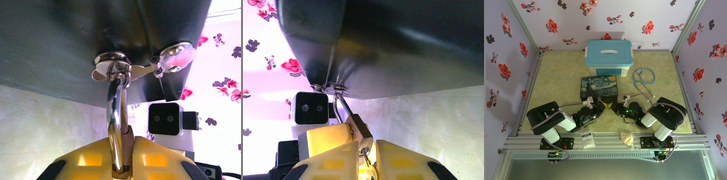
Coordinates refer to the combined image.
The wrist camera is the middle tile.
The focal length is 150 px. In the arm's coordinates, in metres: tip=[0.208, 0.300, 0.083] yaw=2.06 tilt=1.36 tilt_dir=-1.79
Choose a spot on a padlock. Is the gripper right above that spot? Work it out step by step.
Padlock: pixel (362, 134)
Going straight down, the gripper lands at: (457, 141)
Offset right in the image ~ -0.002 m
Offset up in the image ~ 0.008 m
Image right, in the arm's axes = (cos(yaw), sin(yaw)) = (cos(2.06), sin(2.06)) = (-0.470, 0.883)
Image up, in the arm's axes = (-sin(yaw), cos(yaw)) = (-0.883, -0.470)
Move = offset right * image right + offset up * image up = -0.002 * (-0.470, 0.883) + 0.008 * (-0.883, -0.470) = (-0.006, -0.006) m
Goal = tip + move = (0.208, 0.300) + (-0.006, -0.006) = (0.202, 0.294) m
Length of the move = sqrt((-0.006)**2 + (-0.006)**2) = 0.008 m
Lined up (within 0.02 m)? 0.008 < 0.02, so yes
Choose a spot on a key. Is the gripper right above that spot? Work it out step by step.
Key: pixel (365, 156)
Going straight down, the gripper lands at: (457, 141)
Offset right in the image ~ -0.019 m
Offset up in the image ~ -0.009 m
Image right, in the arm's axes = (cos(yaw), sin(yaw)) = (cos(2.06), sin(2.06)) = (-0.470, 0.883)
Image up, in the arm's axes = (-sin(yaw), cos(yaw)) = (-0.883, -0.470)
Move = offset right * image right + offset up * image up = -0.019 * (-0.470, 0.883) + (-0.009) * (-0.883, -0.470) = (0.017, -0.013) m
Goal = tip + move = (0.208, 0.300) + (0.017, -0.013) = (0.225, 0.287) m
Length of the move = sqrt(0.017**2 + (-0.013)**2) = 0.021 m
Lined up (within 0.02 m)? 0.021 >= 0.02, so no
